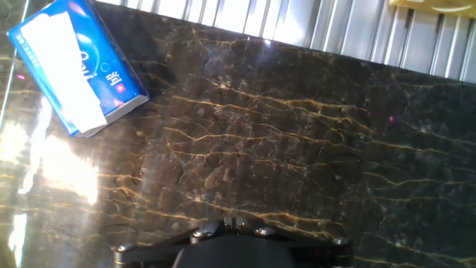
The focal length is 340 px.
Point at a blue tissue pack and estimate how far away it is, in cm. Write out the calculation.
Location: (74, 67)
Endpoints: (40, 89), (115, 42)
Apparent span = sqrt((115 - 40)^2 + (89 - 42)^2) = 89 px
Physical span: about 9.7 cm
Distance = focal length * physical span / apparent span = 340 * 9.7 / 89 = 37.1 cm
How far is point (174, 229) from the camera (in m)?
0.42
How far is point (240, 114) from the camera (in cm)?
42.3
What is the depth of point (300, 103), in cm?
42.5
